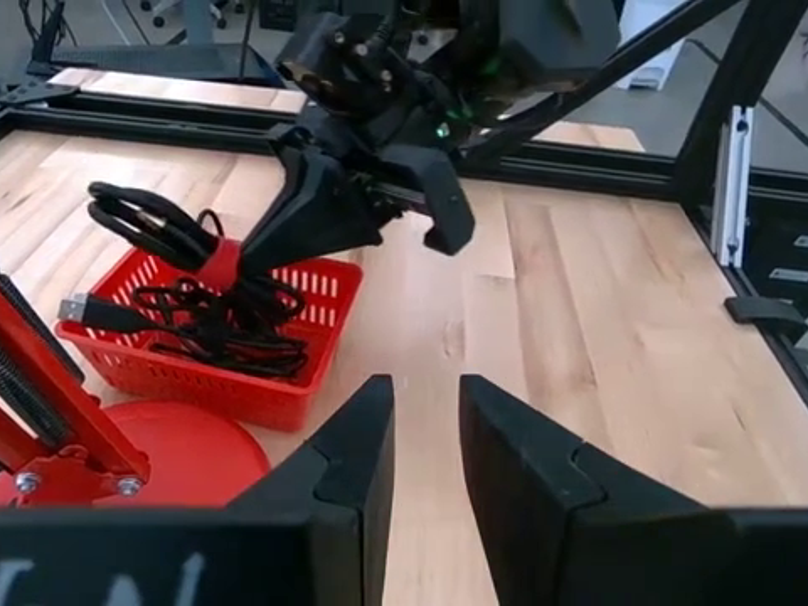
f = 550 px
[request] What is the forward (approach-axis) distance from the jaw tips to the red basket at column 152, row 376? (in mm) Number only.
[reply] 172
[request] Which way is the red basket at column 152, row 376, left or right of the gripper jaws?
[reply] left
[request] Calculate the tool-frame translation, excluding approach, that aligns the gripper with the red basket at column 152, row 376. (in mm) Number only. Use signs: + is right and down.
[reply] [-136, 82]
